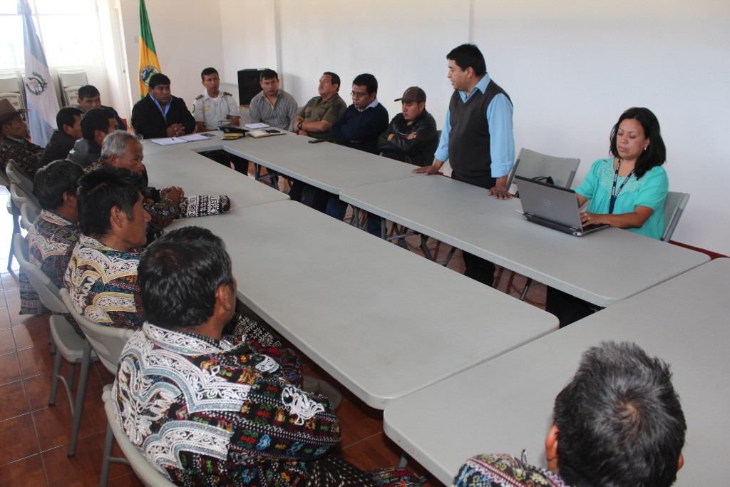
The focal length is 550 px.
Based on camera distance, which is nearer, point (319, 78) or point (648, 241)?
point (648, 241)

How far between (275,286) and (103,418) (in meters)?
1.21

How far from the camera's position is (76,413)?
2184mm

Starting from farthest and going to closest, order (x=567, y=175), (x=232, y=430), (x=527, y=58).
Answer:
(x=527, y=58), (x=567, y=175), (x=232, y=430)

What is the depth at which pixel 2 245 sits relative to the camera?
14.8 ft

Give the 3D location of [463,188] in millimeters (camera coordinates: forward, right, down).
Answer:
(3072, 550, -308)

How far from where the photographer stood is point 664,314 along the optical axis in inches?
67.7

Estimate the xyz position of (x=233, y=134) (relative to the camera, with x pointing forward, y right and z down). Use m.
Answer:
(4.57, -1.10, -0.91)

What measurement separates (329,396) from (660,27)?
362 cm

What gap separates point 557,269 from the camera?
2.01 metres

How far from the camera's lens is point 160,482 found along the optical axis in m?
1.05

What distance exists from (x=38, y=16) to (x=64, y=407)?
939cm

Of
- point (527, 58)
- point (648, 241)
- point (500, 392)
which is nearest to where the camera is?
point (500, 392)

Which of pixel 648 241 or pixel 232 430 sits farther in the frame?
pixel 648 241

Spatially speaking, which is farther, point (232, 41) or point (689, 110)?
point (232, 41)

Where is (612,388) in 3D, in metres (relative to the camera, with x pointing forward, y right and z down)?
(0.82, 0.37, 0.22)

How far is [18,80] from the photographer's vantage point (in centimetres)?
916

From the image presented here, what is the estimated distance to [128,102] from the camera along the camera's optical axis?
9883 mm

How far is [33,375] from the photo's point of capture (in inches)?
109

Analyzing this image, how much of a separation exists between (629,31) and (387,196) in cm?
271

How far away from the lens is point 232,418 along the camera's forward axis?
43.2 inches

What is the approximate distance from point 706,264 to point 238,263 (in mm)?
1797

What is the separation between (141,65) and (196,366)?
8441mm
